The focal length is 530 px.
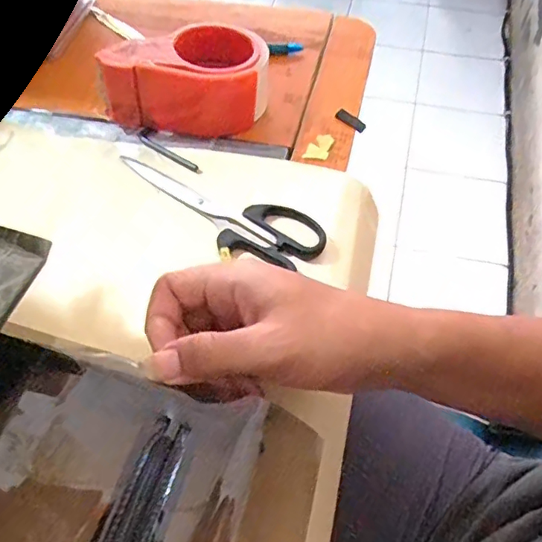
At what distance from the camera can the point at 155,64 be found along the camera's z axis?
1.418 ft

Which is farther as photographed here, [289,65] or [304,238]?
[289,65]

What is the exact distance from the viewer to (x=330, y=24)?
0.567 meters

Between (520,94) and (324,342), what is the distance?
1793 mm

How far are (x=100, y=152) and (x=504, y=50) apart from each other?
1.939 meters

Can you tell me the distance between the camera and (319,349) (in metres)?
0.267

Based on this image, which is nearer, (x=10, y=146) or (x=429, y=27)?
(x=10, y=146)

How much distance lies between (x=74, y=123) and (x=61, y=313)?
0.218 metres

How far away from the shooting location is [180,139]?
469mm

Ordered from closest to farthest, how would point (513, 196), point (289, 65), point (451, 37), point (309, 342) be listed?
point (309, 342)
point (289, 65)
point (513, 196)
point (451, 37)

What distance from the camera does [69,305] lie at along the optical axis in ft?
1.202

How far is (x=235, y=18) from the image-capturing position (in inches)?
22.73

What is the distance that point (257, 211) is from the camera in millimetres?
416

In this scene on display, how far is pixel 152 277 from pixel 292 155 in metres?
0.175

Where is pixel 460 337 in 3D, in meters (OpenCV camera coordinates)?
(0.110, 0.039, 0.307)

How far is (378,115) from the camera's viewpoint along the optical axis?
1.786 meters

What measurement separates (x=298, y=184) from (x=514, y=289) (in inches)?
42.95

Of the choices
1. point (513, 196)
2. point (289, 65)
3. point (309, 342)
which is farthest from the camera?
point (513, 196)

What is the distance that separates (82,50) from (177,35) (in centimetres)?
17.1

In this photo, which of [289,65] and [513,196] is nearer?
[289,65]

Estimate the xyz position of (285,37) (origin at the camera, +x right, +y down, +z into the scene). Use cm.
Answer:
(1.6, -24.9, 56.3)

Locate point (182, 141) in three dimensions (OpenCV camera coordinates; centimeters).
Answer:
(-7.8, -11.5, 46.7)

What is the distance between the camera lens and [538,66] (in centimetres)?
160.9
